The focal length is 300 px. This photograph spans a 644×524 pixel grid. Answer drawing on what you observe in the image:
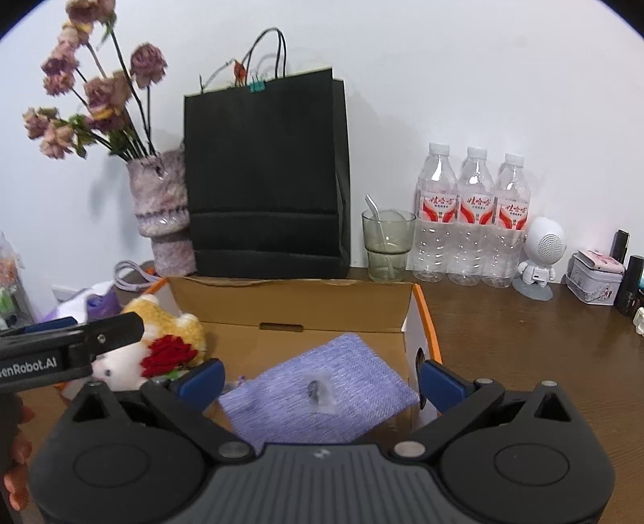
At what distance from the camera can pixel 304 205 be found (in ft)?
1.316

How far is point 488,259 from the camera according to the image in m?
0.441

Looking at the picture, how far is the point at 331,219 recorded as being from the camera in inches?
15.65

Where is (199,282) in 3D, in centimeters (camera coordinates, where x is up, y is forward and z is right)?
(1.1, 36.8, -16.2)

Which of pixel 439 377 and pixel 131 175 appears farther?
pixel 131 175

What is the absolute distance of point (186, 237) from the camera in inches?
20.25

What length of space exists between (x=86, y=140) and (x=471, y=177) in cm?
65.7

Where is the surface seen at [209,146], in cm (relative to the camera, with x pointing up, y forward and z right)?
(22.0, 39.5, -17.3)

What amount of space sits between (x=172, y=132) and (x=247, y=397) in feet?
1.813

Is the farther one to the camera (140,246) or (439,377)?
(140,246)

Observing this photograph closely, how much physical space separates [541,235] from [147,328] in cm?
55.4

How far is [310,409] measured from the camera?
208 mm

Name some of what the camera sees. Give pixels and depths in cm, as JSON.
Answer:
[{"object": "cardboard box", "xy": [298, 297], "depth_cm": 35.7}]

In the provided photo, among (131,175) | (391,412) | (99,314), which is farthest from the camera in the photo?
(131,175)

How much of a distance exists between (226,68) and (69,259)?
86.1cm

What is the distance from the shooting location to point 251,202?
16.63 inches

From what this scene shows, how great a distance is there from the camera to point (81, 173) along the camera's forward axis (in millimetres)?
595

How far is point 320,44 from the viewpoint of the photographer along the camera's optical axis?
0.370 m
